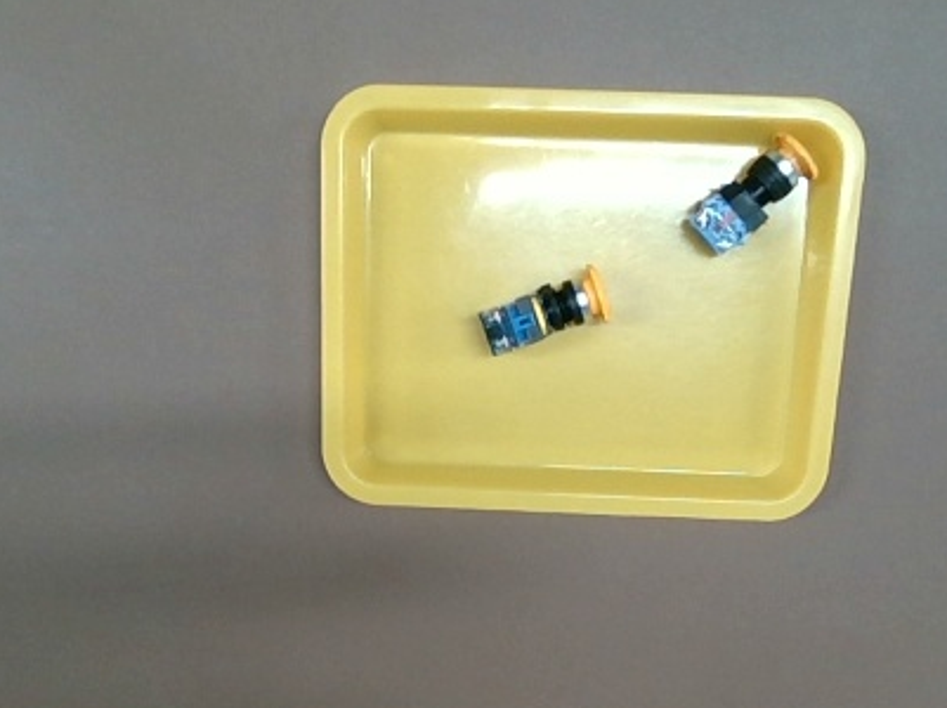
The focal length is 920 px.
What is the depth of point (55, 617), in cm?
67.3
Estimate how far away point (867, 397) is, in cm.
60.7
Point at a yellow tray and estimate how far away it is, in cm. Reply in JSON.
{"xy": [468, 197], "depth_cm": 59.2}
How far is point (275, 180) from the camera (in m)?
0.595
